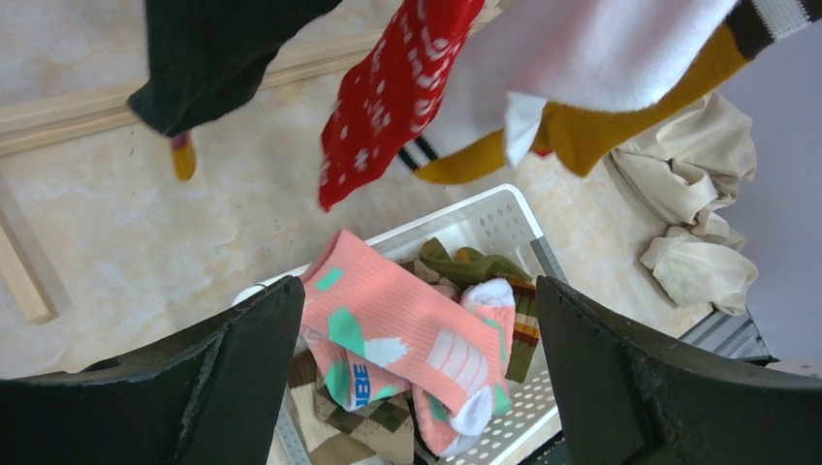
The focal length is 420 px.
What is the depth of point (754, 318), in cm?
69.2
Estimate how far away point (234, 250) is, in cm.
37.1
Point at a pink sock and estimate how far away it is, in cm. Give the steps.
Position in the image: (378, 312)
Endpoints: (382, 366), (432, 289)
Apparent span = √((432 - 382)² + (366 - 289)²) = 92 px
Real span ≈ 7.7 cm
Depth = focal length × real span / apparent span = 420 × 7.7 / 92 = 35.2 cm
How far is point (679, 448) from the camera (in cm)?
6.7
